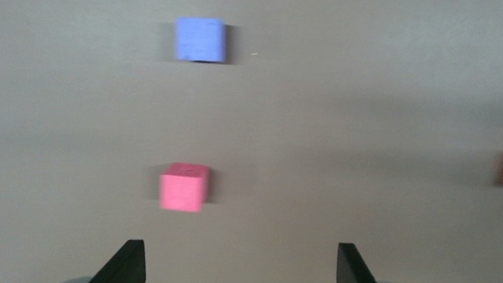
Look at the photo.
the cube near (200,36) L-R distance from jaws: Left by 0.078 m
sensor-to-cube near (200,36) distance: 0.467 m
the cube near (200,36) offset above or below gripper aim (wrist camera): Up by 0.179 m
